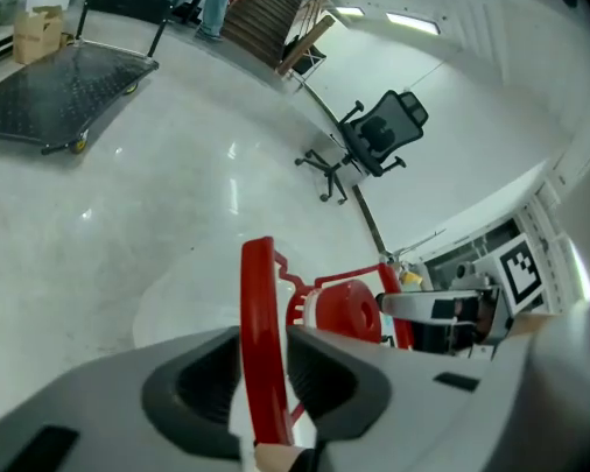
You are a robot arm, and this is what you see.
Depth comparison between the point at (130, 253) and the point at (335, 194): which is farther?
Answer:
The point at (335, 194) is further away.
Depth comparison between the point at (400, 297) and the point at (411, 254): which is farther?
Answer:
The point at (411, 254) is further away.
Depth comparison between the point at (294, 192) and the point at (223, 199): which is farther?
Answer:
The point at (294, 192) is further away.
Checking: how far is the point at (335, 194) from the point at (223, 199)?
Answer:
Close to 4 ft.
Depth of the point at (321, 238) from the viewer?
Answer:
It's 4 ft away.
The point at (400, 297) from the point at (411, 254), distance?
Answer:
Around 9 ft, point to point.
